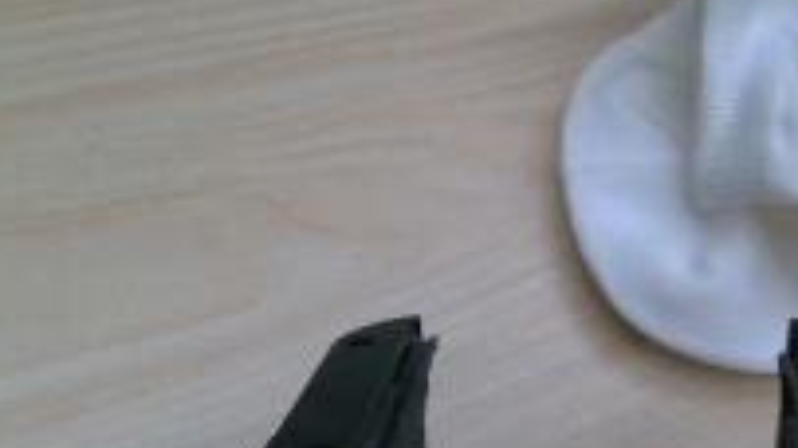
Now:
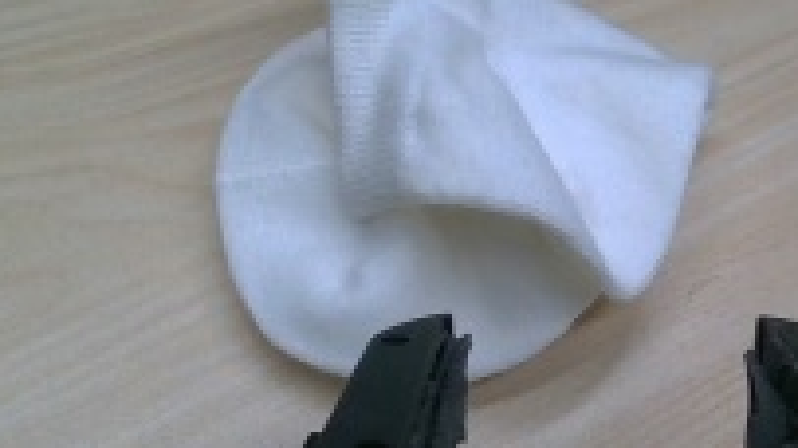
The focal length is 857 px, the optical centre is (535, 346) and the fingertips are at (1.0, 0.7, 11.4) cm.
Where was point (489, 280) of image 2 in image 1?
out of view
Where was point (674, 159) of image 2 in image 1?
out of view
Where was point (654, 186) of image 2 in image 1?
out of view
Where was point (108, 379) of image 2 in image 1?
[468, 334]
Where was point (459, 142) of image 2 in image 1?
out of view
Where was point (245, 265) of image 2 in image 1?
[597, 243]
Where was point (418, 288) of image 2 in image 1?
[754, 280]
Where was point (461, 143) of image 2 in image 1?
out of view
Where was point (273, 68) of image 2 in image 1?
[605, 67]
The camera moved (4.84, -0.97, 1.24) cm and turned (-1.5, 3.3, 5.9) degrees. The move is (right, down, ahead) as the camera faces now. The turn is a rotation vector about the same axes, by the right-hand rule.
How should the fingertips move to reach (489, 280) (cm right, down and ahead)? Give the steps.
Match in image 1: out of view, so can't triangulate
Estimated depth ≈ 14.5 cm
Right of the camera = (x - centre x) · depth / focal length = (489 - 535) · 14.5 / 857 = -0.8 cm
Down from the camera = (y - centre y) · depth / focal length = (280 - 346) · 14.5 / 857 = -1.1 cm
From the fingertips = (right, down, depth) - fingertips = (-0.8, -1.1, 14.5) - (1.0, 0.7, 11.4) = (-1.8, -1.8, 3.1) cm
Would the fingertips close on that exact spot? no
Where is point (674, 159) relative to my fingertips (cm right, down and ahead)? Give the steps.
Match in image 1: out of view, so can't triangulate
Estimated depth ≈ 15.4 cm
Right of the camera = (x - centre x) · depth / focal length = (674 - 535) · 15.4 / 857 = 2.5 cm
Down from the camera = (y - centre y) · depth / focal length = (159 - 346) · 15.4 / 857 = -3.4 cm
From the fingertips = (right, down, depth) - fingertips = (2.5, -3.4, 15.4) - (1.0, 0.7, 11.4) = (1.5, -4.1, 4.0) cm
Would the fingertips close on that exact spot? no
